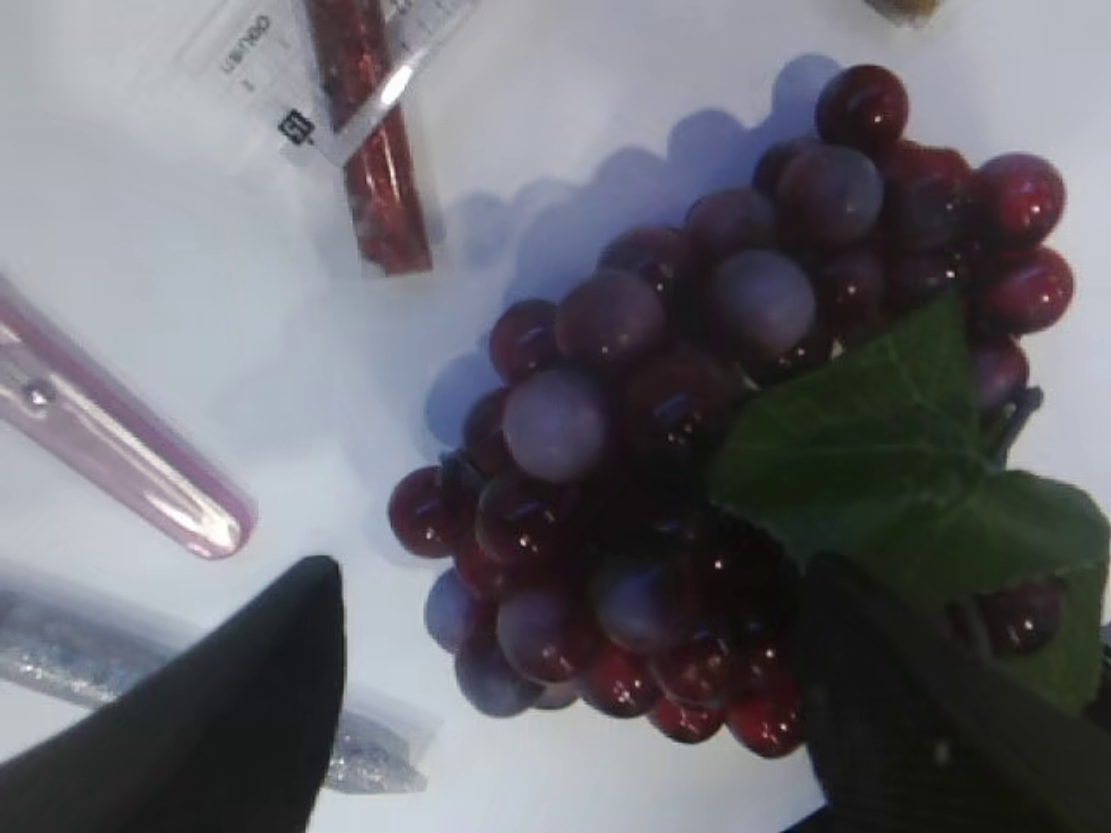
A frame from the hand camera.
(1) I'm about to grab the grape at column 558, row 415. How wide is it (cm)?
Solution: For the grape at column 558, row 415, the width is 1.7 centimetres.
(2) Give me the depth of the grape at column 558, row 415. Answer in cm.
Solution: The range from the camera to the grape at column 558, row 415 is 13.1 centimetres.
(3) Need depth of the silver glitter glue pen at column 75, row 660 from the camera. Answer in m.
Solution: The silver glitter glue pen at column 75, row 660 appears at a camera distance of 0.180 metres.
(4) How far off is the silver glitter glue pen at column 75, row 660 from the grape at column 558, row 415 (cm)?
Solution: The silver glitter glue pen at column 75, row 660 lies at a distance from the grape at column 558, row 415 of about 12.3 centimetres.
